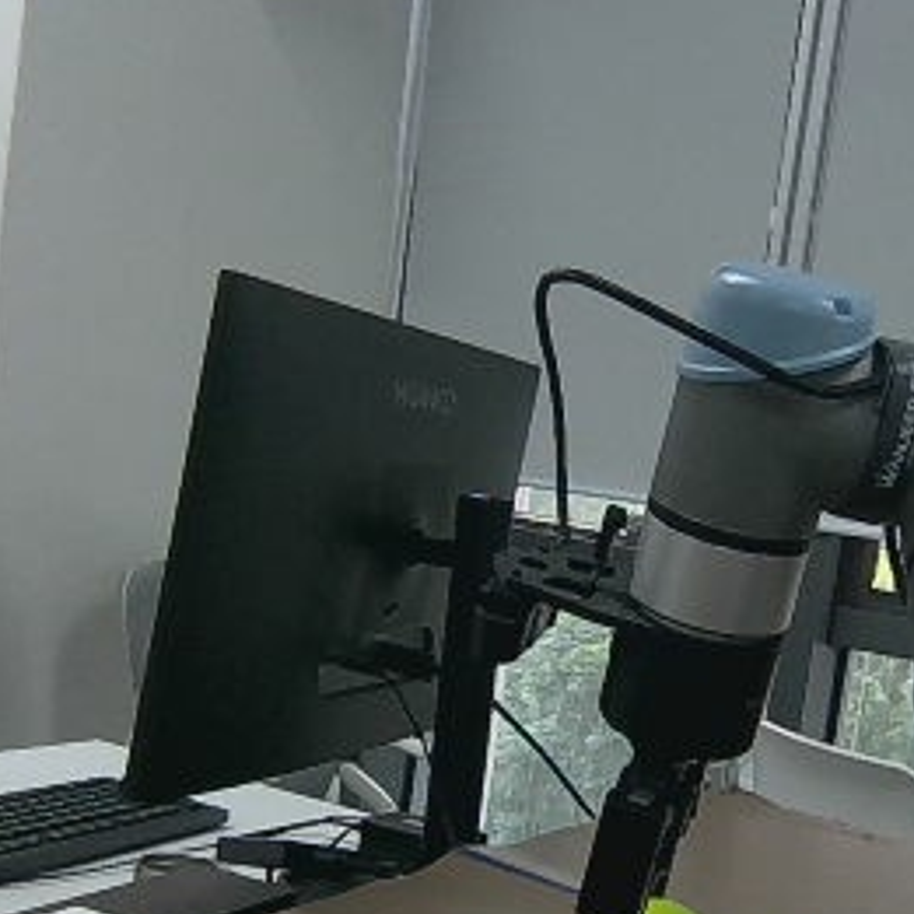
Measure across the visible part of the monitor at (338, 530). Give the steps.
Physical size ≈ 31.2 cm
Opposite edges: (293, 768), (380, 318)
Size in the image = √((380 - 293)² + (768 - 318)²) = 458 px
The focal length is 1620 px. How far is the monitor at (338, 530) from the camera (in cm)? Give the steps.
Depth = focal length · physical size / size in the image = 1620 · 31.2 / 458 = 110.4 cm
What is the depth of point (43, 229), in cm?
218.8
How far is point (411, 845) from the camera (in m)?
1.323
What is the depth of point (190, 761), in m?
0.995
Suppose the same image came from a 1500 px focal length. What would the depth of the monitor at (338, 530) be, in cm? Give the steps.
Depth = focal length · physical size / size in the image = 1500 · 31.2 / 458 = 102.2 cm
